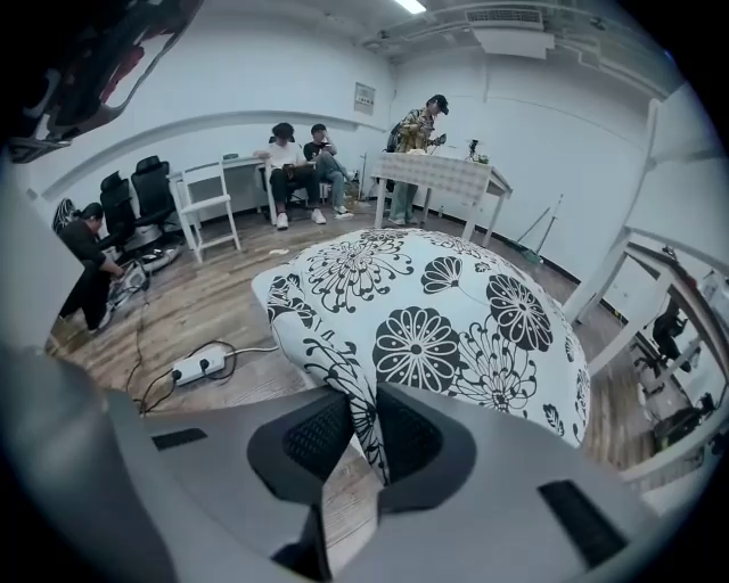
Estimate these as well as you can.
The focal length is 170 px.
distance from camera to the spot at x=345, y=221: 7 feet
estimated depth of the spot at x=414, y=150: 4 feet
real distance the spot at x=222, y=218 to the spot at x=300, y=224: 5 feet
camera depth of the spot at x=358, y=186: 10 feet
camera depth of the spot at x=222, y=218: 7 feet
the spot at x=268, y=211 depth estimate: 8 feet
Euclidean distance the spot at x=268, y=211 to the spot at x=515, y=252: 13 feet
the spot at x=300, y=224 range from camera: 6 feet
